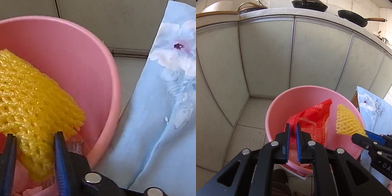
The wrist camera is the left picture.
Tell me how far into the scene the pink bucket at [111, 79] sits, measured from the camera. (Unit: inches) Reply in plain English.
6.7 in from the camera.
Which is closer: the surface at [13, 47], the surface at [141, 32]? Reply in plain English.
The surface at [13, 47].
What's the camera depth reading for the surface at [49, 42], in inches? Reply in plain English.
About 9.4 in.
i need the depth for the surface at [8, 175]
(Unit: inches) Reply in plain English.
Estimated at 3.1 in.
